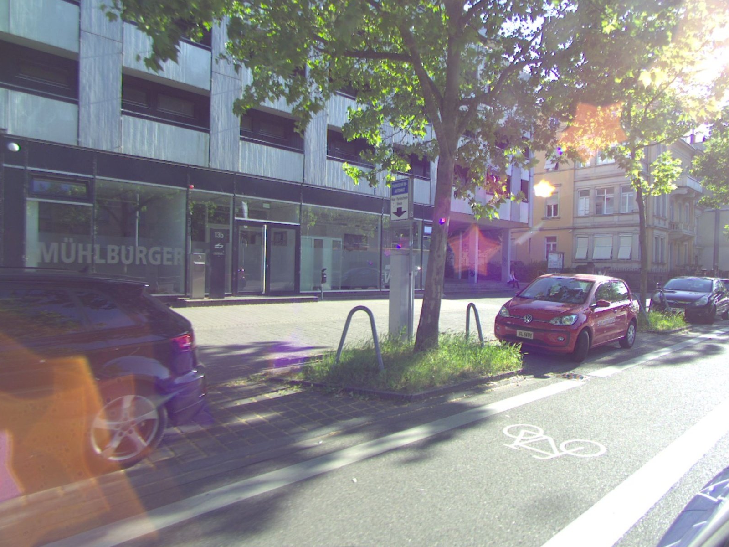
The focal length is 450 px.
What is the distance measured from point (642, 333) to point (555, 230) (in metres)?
33.0

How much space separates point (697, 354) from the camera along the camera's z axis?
8.77 metres

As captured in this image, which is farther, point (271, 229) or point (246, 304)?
point (271, 229)

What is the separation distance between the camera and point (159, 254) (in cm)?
1253

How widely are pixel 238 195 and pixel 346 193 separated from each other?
4.37 m

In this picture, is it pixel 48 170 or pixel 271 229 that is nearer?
pixel 48 170

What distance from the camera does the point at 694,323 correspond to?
1336 centimetres

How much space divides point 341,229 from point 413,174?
46.0ft

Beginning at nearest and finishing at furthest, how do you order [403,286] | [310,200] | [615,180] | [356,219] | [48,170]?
[403,286]
[48,170]
[310,200]
[356,219]
[615,180]

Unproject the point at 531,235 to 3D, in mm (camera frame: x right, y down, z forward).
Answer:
(16356, -3580, 45173)

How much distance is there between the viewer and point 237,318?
10796 millimetres

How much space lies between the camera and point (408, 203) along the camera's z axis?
326 inches

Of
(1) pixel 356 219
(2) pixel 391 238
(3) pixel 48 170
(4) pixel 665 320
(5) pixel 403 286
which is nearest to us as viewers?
(5) pixel 403 286

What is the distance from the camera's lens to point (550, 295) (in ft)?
32.7

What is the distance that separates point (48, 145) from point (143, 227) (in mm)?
5556

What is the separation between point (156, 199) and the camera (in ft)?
49.2

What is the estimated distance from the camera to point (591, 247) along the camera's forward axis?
4028cm

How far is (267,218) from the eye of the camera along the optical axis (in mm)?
17203

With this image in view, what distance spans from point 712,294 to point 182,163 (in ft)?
55.5

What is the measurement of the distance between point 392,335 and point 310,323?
3.00 meters

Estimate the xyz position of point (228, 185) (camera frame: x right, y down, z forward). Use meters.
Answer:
(-4.24, -2.61, 13.84)

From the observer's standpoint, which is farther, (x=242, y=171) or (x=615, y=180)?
(x=615, y=180)

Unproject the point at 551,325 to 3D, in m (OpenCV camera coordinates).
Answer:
(3.26, 0.86, 8.01)
